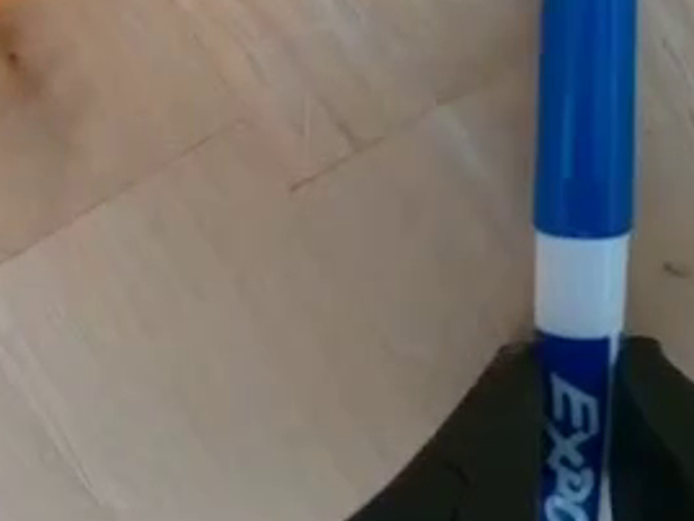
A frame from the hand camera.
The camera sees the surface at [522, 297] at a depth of 88 mm.
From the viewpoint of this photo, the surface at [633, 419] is 80 mm away.
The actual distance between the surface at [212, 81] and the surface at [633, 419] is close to 54 mm.
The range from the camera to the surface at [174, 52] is 86 mm.
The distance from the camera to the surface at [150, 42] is 86 mm.
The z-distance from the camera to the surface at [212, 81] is 86 mm.
